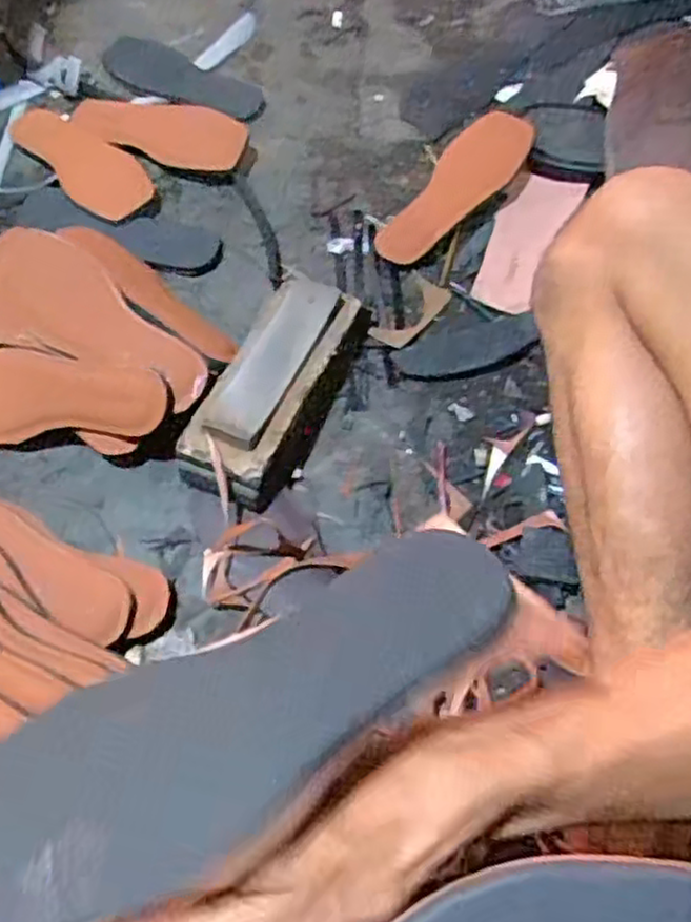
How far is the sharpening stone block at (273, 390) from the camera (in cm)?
73.3
